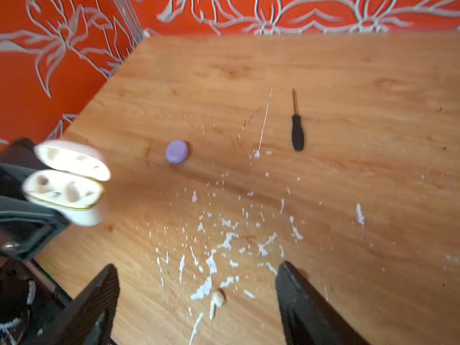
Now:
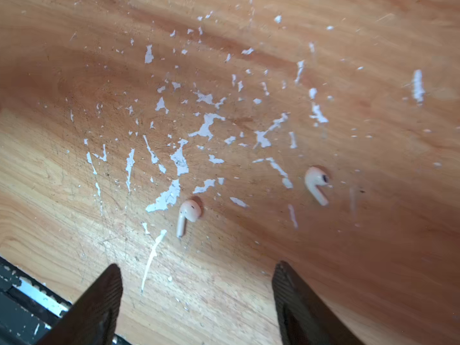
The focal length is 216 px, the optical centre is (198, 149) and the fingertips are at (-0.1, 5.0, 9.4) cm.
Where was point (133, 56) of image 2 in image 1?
[185, 198]
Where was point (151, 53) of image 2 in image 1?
[196, 196]
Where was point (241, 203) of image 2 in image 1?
[251, 295]
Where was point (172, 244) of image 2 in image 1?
[207, 324]
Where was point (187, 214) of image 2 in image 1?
[216, 301]
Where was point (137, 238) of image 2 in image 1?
[184, 319]
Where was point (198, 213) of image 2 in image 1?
[222, 300]
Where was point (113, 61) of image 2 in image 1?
[174, 200]
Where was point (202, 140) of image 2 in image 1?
[225, 250]
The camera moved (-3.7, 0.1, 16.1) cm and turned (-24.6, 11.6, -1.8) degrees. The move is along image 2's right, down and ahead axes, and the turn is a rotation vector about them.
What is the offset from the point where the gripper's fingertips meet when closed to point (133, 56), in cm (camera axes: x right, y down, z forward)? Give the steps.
Same point in image 1: (185, 198)
Lens distortion: small, but non-square pixels can throw off triangulation
Estimated depth ≈ 22.8 cm
Right of the camera ≈ -6.9 cm
Down from the camera ≈ -9.2 cm
From the fingertips = (right, down, depth) - fingertips = (-6.9, -9.2, 22.8) - (-0.1, 5.0, 9.4) = (-6.8, -14.2, 13.4) cm
Is that point where the fingertips would close? no
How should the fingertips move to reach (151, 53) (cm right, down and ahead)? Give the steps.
Same point in image 1: (196, 196)
Lens distortion: small, but non-square pixels can throw off triangulation
Estimated depth ≈ 22.7 cm
Right of the camera ≈ -4.9 cm
Down from the camera ≈ -9.5 cm
From the fingertips = (right, down, depth) - fingertips = (-4.9, -9.5, 22.7) - (-0.1, 5.0, 9.4) = (-4.8, -14.5, 13.3) cm
Is that point where the fingertips would close? no
